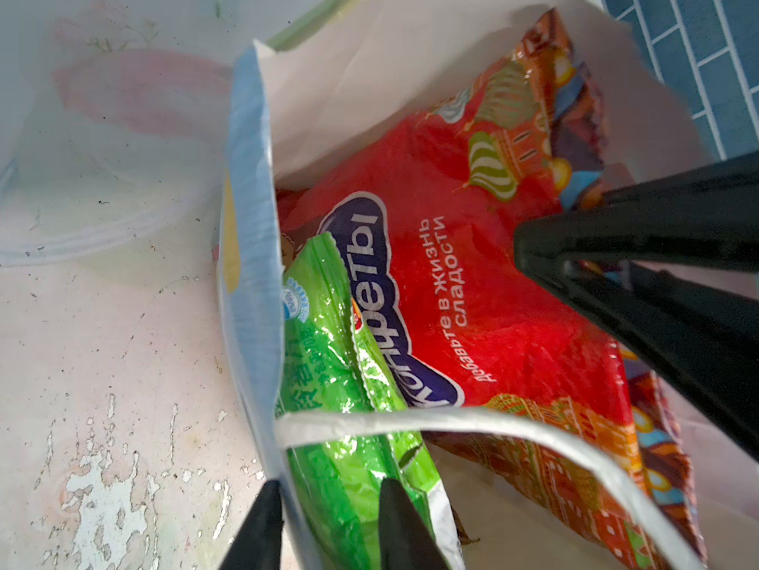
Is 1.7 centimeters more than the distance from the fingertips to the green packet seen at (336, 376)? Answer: No
